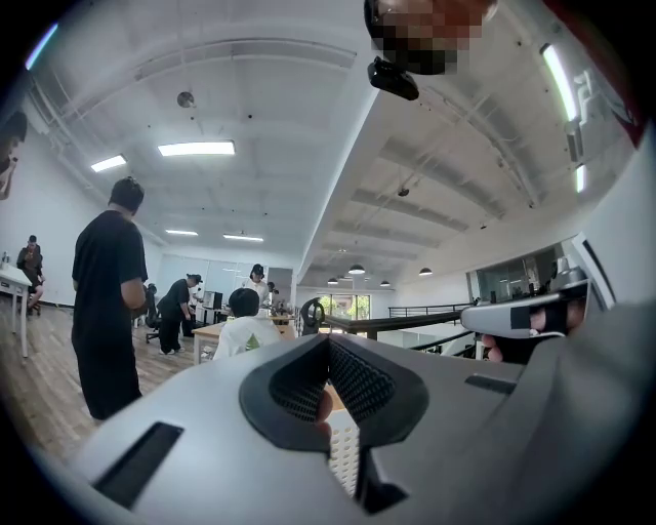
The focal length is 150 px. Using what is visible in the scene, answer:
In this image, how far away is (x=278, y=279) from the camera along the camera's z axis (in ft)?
16.800

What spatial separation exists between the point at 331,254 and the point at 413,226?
11.450ft

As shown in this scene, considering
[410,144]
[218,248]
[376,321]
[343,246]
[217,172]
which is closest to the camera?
[376,321]

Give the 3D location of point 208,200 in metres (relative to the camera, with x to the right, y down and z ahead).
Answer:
(-3.255, -1.615, 3.524)

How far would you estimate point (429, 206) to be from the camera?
3822 millimetres

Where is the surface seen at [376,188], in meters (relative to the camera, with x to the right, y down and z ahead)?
(1.188, -1.661, 3.349)

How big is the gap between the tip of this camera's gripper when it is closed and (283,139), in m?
2.992

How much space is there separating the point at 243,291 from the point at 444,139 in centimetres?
351.3

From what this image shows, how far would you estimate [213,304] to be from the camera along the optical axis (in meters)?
3.307

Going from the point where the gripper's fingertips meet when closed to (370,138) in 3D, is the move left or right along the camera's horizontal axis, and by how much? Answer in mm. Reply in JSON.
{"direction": "right", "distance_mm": 291}

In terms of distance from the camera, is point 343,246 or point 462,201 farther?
point 343,246

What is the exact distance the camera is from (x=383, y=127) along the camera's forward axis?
2.537ft

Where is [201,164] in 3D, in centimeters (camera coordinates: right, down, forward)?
(-259.2, -196.0, 238.7)

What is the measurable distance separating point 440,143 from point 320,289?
611.2cm

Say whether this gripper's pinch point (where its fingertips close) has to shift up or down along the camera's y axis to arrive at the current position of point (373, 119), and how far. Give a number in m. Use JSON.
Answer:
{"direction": "up", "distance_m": 0.901}

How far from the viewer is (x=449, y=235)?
5.202 meters

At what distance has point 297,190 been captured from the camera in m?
3.400

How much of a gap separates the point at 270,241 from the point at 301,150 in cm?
360.9

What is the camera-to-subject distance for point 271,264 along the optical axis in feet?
16.862

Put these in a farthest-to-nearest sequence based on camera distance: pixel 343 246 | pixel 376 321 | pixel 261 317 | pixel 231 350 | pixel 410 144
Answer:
pixel 343 246
pixel 410 144
pixel 376 321
pixel 261 317
pixel 231 350

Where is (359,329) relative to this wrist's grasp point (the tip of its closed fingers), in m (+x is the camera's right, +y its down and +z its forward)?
(0.202, 0.397, 0.804)

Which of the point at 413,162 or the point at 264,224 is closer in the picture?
the point at 413,162

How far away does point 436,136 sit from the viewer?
72.68 inches

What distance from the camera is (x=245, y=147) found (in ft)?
7.268

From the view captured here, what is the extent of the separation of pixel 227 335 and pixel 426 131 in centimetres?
342.8

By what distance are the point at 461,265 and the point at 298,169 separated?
6296 mm

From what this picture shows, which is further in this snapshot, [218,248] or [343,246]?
[343,246]
